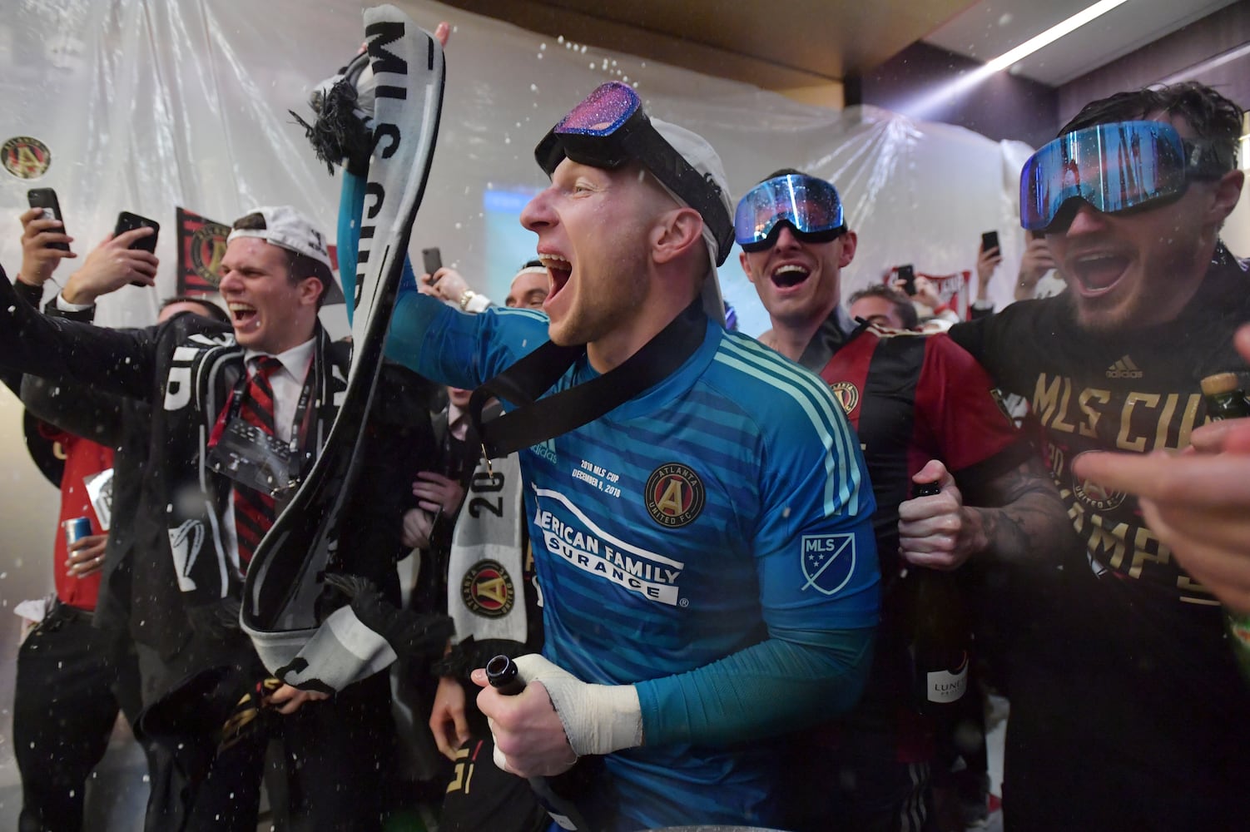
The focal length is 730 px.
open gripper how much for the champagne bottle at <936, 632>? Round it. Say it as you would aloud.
seven centimetres
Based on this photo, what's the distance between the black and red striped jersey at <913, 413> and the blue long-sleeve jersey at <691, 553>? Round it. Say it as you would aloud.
thirty-eight centimetres
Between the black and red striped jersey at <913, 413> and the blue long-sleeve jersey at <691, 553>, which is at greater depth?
the black and red striped jersey
